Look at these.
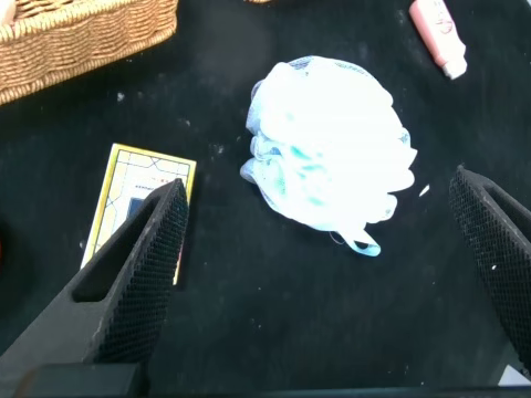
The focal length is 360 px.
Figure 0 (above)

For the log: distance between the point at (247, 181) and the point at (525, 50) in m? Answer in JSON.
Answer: {"result_m": 0.556}
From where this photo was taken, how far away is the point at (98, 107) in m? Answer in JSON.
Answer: {"result_m": 0.293}
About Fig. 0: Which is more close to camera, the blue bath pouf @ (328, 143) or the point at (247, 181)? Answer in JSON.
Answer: {"result": "blue bath pouf @ (328, 143)"}
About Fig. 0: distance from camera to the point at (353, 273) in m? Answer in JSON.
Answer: {"result_m": 0.331}
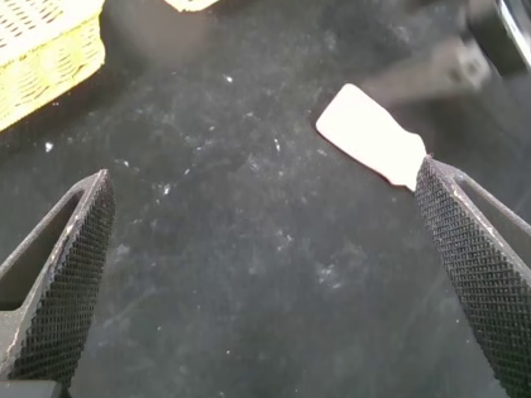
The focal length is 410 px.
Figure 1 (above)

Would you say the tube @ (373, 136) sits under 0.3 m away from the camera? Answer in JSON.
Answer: {"result": false}
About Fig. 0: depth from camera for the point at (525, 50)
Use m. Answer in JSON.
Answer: {"result_m": 0.557}
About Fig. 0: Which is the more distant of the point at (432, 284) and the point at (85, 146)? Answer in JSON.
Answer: {"result": "point at (432, 284)"}
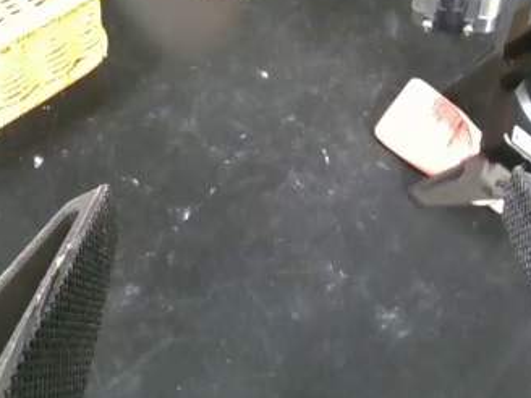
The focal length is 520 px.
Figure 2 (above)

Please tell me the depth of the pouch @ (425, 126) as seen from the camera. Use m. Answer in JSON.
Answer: {"result_m": 0.359}
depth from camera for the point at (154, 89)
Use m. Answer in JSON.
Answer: {"result_m": 0.344}
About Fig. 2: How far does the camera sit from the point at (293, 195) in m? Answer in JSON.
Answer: {"result_m": 0.337}
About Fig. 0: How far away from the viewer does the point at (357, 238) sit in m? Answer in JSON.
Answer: {"result_m": 0.319}
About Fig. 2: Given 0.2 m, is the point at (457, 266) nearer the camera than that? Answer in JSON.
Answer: {"result": false}
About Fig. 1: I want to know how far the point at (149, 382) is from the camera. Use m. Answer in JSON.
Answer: {"result_m": 0.256}
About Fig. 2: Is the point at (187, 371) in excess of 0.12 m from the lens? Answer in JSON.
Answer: {"result": true}
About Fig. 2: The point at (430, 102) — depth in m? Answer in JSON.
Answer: {"result_m": 0.367}
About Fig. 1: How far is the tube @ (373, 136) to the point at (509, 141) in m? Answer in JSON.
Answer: {"result_m": 0.172}
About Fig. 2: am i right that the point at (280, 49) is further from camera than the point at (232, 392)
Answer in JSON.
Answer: {"result": true}
